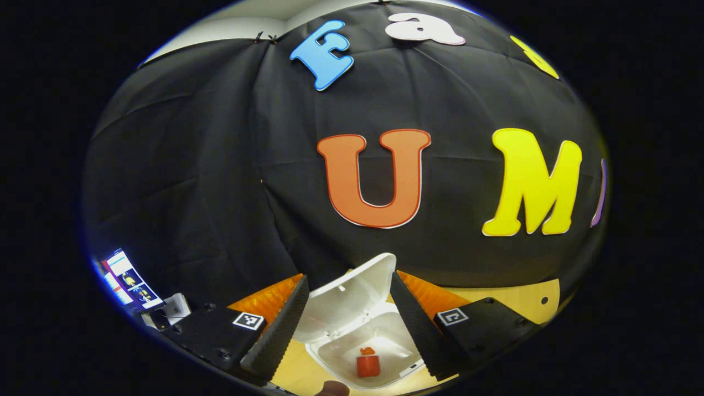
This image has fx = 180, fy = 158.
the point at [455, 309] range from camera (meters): 0.065
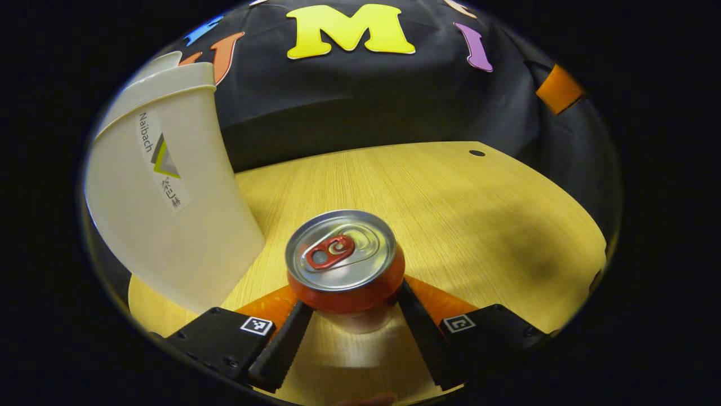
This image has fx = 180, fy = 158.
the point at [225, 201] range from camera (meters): 0.151
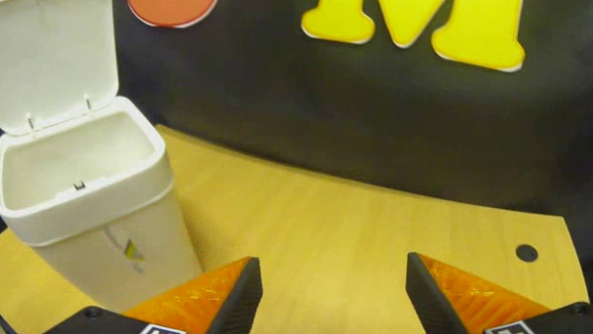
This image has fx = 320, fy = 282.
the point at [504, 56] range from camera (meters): 0.349
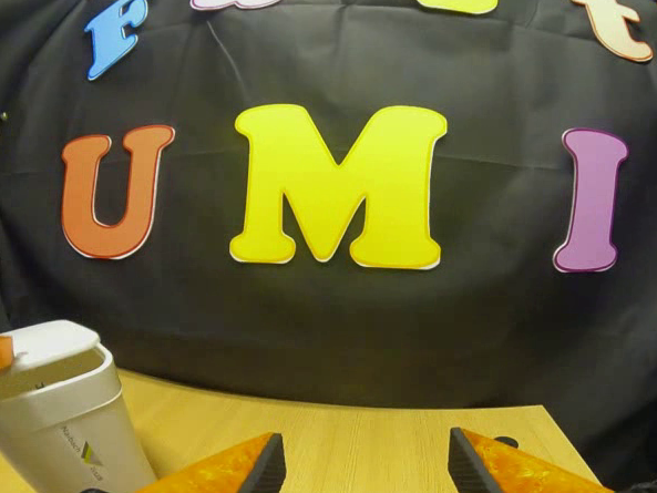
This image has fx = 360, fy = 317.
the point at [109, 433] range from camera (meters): 0.270
